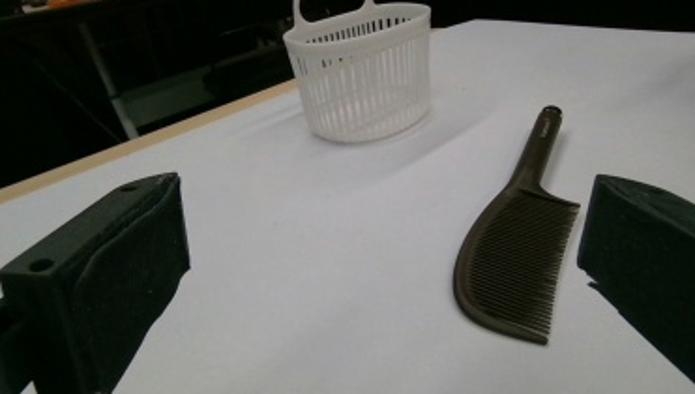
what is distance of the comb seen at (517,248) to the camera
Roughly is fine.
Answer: 0.22 metres
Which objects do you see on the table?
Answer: A comb and a basket.
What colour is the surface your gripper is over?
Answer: The surface is white.
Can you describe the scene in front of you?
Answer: I'm looking at a white tabletop with a dark comb lying on the right and a white slatted basket standing farther back. My two black gripper fingers show at the left and right edges of the view. The area beyond the table is mostly dark.
